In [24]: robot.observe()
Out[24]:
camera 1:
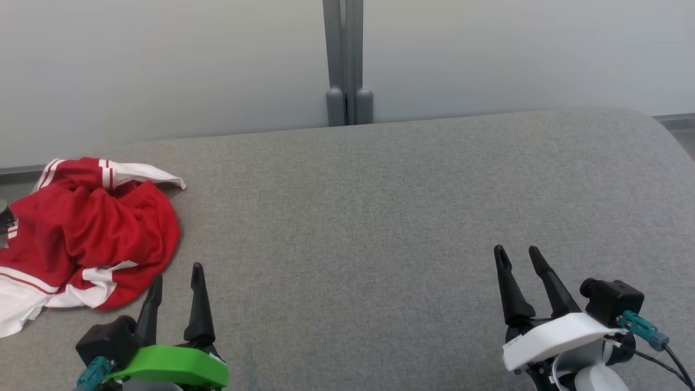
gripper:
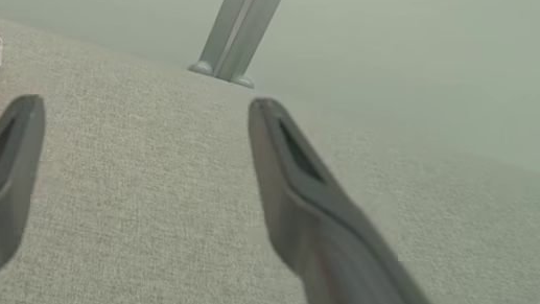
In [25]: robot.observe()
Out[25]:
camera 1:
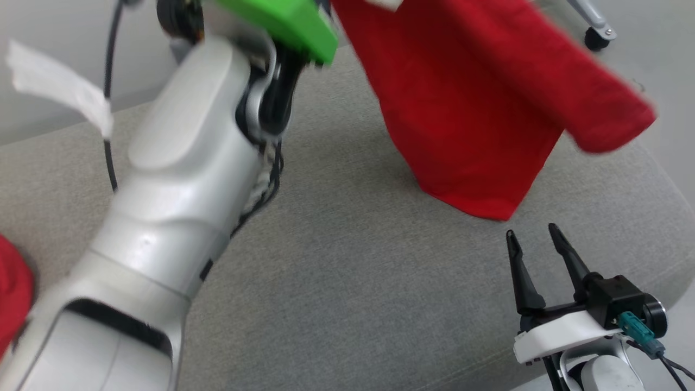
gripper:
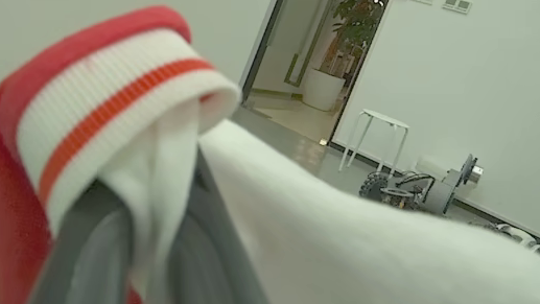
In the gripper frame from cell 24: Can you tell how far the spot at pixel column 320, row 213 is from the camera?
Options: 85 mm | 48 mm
85 mm
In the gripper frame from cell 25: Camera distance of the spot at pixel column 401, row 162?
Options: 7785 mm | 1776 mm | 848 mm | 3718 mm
3718 mm
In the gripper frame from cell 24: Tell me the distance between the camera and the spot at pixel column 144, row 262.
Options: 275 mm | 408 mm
275 mm
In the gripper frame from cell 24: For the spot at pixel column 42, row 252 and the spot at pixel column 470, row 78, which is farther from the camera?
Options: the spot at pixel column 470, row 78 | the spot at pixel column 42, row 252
the spot at pixel column 470, row 78
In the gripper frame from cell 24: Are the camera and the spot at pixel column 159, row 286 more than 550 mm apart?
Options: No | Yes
No
